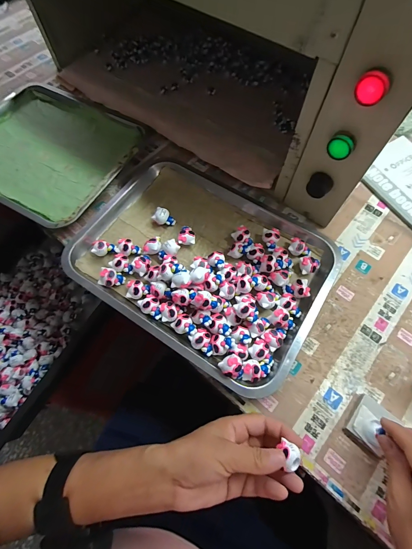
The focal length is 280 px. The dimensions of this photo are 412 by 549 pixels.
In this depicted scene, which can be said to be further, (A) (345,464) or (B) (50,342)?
(B) (50,342)

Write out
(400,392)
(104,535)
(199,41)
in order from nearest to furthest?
1. (104,535)
2. (400,392)
3. (199,41)

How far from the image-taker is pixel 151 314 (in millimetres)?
364

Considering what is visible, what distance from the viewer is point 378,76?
0.249 meters

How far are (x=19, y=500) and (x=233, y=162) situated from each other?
1.697ft

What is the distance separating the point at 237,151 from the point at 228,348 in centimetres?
34.7

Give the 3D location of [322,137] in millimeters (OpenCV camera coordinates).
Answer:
(141, -166, 336)

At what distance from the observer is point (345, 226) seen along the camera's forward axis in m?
0.445

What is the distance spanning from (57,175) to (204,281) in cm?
33.6

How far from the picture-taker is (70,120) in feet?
1.751

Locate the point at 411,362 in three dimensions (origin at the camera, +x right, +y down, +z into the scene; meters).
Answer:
(0.270, 0.115, 0.364)

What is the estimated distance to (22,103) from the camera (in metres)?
0.563

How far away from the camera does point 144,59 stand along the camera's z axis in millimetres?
595

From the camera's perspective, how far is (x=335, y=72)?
0.278 meters

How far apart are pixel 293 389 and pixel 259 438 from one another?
7.6cm

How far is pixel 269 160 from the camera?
483 millimetres

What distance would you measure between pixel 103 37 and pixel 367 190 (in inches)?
26.61

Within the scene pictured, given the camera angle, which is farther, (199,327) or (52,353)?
(52,353)

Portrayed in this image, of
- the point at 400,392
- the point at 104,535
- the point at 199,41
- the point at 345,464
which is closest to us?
the point at 104,535

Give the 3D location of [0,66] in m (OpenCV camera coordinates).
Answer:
(-0.465, -0.471, 0.628)

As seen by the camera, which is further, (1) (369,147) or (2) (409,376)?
(2) (409,376)

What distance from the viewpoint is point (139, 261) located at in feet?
1.272

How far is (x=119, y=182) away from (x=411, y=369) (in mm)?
515
